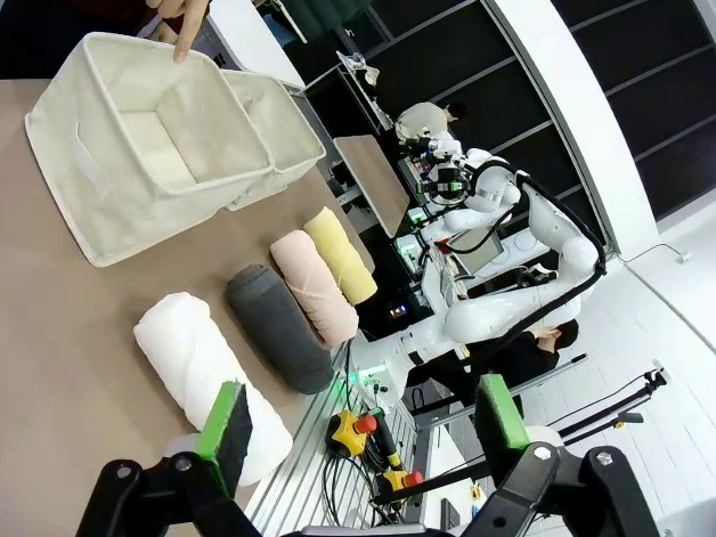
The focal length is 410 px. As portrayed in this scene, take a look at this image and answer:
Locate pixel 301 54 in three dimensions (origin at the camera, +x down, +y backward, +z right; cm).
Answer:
(-221.2, -385.7, -58.0)

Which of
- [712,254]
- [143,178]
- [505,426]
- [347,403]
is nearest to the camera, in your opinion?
[505,426]

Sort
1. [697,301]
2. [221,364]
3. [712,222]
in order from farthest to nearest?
[712,222] → [697,301] → [221,364]

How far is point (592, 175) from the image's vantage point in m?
3.889

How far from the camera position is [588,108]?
142.21 inches

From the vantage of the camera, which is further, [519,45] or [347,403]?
[519,45]

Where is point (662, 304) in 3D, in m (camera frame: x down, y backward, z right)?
(0.322, -3.050, 2.786)

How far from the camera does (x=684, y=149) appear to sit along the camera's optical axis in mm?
3542

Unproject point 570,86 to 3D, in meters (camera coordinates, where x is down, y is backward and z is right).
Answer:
(-1.871, -3.560, 2.169)

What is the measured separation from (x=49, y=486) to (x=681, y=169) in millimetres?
5414

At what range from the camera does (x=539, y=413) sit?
285.0cm

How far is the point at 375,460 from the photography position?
0.943m

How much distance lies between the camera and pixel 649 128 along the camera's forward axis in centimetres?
355.1

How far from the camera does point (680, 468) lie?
172.7cm

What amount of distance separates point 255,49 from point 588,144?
3.804m

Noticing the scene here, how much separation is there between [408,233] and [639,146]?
3344mm

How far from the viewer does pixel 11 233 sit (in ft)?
0.971

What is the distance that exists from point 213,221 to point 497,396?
576 mm

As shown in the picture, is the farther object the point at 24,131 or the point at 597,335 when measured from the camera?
the point at 597,335

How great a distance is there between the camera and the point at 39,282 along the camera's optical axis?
310 millimetres

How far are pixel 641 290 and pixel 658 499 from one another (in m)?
2.375

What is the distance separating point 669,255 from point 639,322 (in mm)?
1134

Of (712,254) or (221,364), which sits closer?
(221,364)
